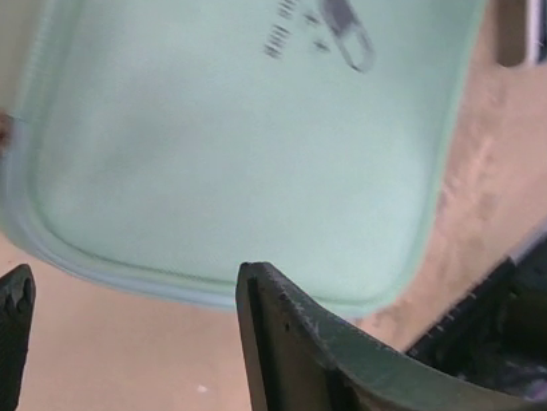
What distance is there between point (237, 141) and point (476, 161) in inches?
13.45

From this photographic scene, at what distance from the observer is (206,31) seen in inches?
8.46

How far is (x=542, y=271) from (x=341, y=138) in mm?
403

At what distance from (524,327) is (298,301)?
1.514ft

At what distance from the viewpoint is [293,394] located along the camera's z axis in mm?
113

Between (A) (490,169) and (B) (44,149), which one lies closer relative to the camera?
(B) (44,149)

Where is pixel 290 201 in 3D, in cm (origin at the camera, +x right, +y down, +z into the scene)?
(0.6, -0.2, 25.4)

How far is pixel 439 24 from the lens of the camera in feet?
0.992

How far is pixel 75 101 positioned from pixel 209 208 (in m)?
0.069

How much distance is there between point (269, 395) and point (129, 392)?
0.741 feet

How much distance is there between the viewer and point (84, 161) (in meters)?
0.194

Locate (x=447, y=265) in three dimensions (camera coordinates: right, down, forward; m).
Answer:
(0.142, 0.050, 0.514)

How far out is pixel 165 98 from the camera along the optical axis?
0.685 ft

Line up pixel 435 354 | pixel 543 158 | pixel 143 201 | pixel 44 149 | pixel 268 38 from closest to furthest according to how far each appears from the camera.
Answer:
pixel 44 149
pixel 143 201
pixel 268 38
pixel 435 354
pixel 543 158

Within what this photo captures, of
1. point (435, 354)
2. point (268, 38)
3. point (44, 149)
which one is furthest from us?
point (435, 354)

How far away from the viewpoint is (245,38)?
22.5cm

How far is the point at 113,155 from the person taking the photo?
20.0 centimetres

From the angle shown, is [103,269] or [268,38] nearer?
[103,269]

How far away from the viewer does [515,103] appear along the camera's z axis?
0.542 m

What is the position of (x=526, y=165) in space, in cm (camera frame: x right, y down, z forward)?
(22.7, -3.8, 56.8)

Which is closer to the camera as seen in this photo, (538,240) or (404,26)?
(404,26)

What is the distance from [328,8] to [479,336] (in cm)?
38.1

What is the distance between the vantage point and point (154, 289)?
8.66 inches
